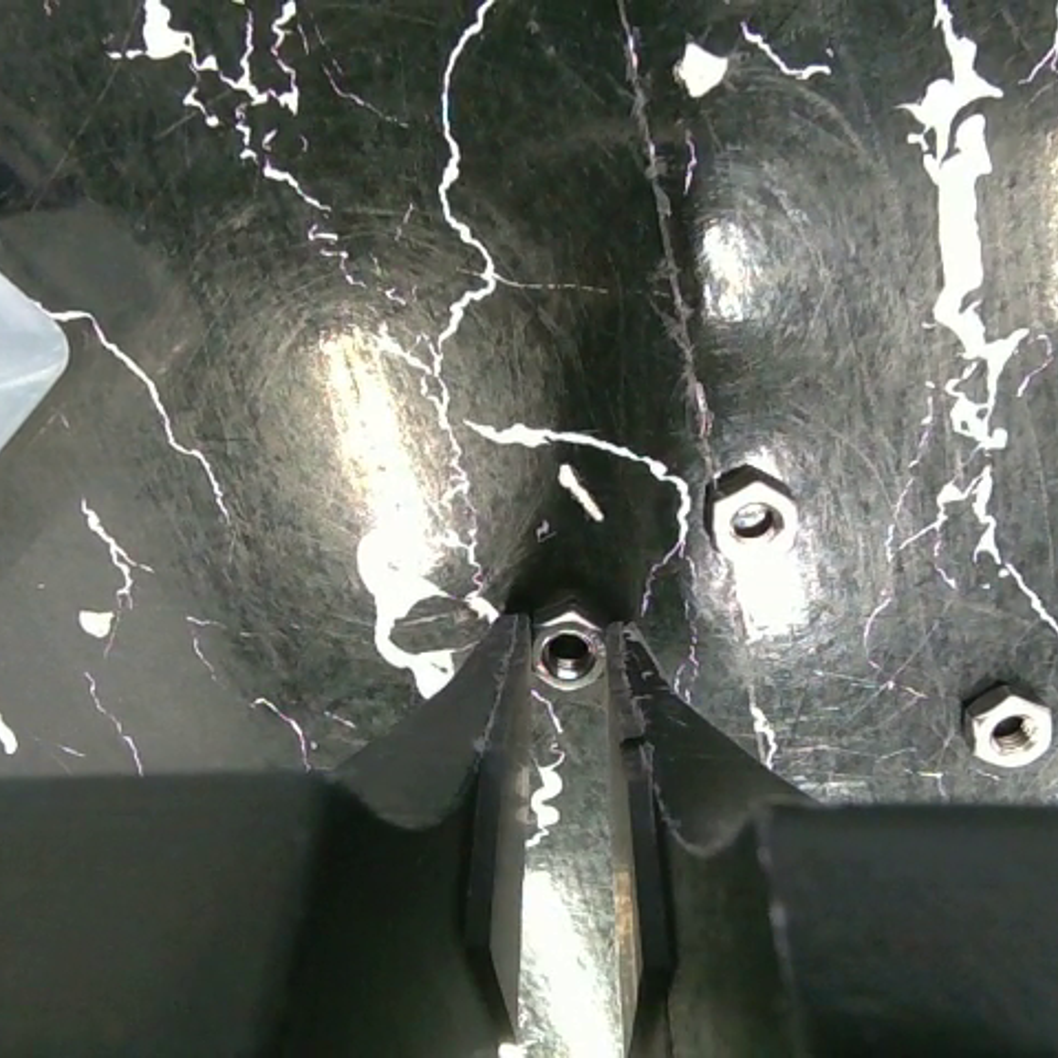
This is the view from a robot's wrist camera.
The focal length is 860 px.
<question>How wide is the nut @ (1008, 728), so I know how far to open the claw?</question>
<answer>1.5 cm.</answer>
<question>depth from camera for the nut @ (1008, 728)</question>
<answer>15.5 cm.</answer>
